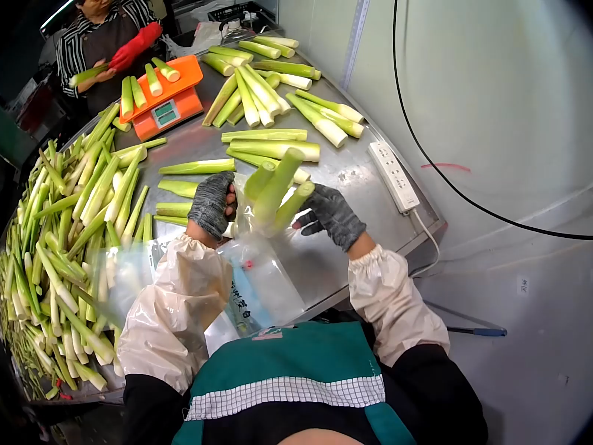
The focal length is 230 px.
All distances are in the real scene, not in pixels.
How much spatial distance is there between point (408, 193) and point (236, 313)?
522 millimetres

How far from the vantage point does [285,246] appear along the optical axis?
1.750 ft

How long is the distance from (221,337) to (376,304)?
0.356 m

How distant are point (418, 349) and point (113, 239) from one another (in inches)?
28.27

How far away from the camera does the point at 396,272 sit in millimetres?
300

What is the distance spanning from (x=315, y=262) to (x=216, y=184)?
1.002 feet

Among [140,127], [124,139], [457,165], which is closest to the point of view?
[457,165]

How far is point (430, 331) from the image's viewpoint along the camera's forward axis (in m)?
0.275

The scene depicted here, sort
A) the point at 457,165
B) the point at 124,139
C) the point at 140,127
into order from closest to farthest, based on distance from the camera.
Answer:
the point at 457,165 → the point at 140,127 → the point at 124,139

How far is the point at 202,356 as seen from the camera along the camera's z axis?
0.974ft

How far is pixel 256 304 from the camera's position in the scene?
0.485m

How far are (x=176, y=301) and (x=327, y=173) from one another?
18.60 inches

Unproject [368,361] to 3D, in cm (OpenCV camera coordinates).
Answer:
(8.6, 16.7, 22.7)

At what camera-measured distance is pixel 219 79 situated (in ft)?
2.279

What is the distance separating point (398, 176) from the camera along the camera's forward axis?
559 millimetres

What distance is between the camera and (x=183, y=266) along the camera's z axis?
27.2 cm

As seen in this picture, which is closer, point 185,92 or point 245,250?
point 245,250

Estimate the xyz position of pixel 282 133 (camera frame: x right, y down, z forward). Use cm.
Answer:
(-3.8, -23.7, 57.6)

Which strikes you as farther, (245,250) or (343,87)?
(343,87)

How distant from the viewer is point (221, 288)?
344mm

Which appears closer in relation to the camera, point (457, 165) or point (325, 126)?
point (457, 165)

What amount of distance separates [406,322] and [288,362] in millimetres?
190

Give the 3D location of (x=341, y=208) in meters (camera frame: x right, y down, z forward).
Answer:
(0.066, -0.021, 0.327)
